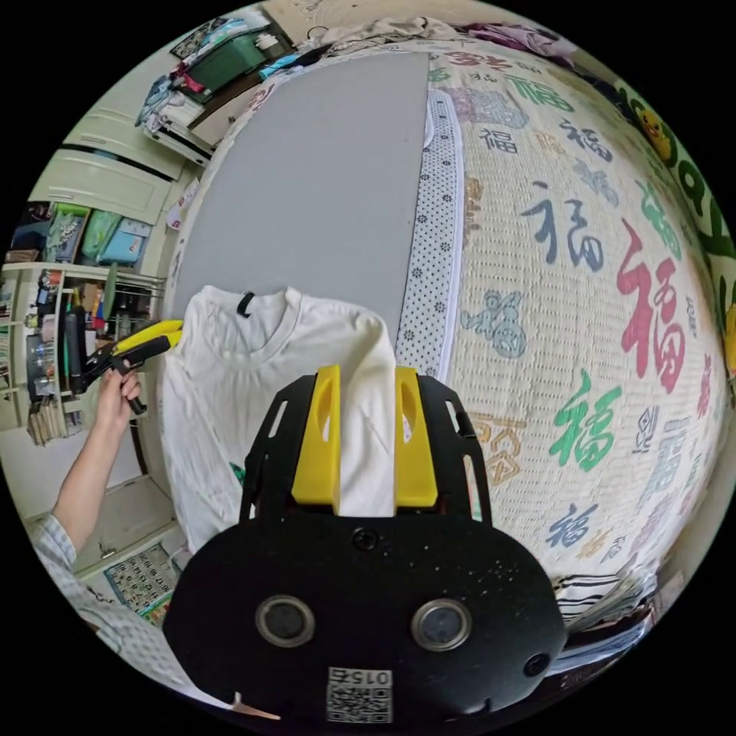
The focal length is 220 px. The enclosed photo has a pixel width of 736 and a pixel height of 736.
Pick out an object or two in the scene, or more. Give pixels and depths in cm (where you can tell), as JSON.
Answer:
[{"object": "bedspread", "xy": [583, 307]}, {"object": "grey sheet", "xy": [307, 184], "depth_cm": 21.9}]

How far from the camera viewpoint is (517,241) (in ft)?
0.558

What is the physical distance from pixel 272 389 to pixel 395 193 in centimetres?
27.0

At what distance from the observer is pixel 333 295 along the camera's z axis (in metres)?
0.220

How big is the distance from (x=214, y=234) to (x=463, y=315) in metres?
0.416

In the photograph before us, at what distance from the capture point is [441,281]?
0.193m

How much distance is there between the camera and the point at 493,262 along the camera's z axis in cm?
18.1

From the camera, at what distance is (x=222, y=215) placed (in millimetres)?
267

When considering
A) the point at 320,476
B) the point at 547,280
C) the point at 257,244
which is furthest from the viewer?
the point at 257,244

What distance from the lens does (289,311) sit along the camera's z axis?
221mm

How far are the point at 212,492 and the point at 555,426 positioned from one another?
1.772ft

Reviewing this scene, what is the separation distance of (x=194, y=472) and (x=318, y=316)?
41.3cm

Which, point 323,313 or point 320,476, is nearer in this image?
point 320,476

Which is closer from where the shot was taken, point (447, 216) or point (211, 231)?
point (447, 216)

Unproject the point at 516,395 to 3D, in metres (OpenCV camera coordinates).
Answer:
(0.145, 0.023, 0.186)

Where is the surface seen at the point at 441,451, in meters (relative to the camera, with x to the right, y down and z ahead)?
(0.025, 0.028, 0.072)

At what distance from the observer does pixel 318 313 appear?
21.4 cm

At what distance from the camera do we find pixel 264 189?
0.239 metres
